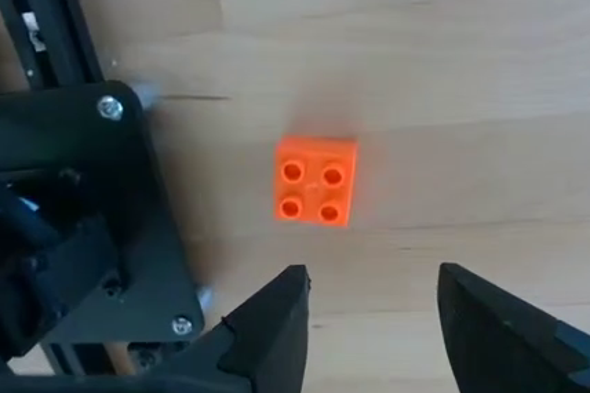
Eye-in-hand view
* **the small red-orange block @ (319, 179) depth value:** 185 millimeters
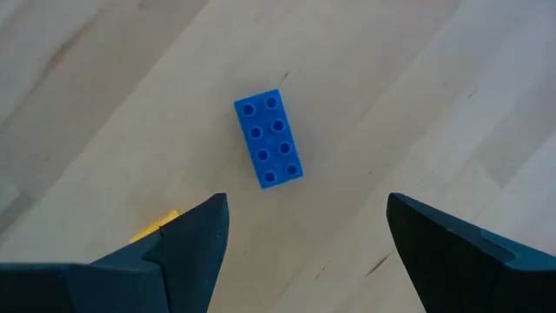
* **the blue two-by-four block @ (269, 138) depth value:** 195 millimeters
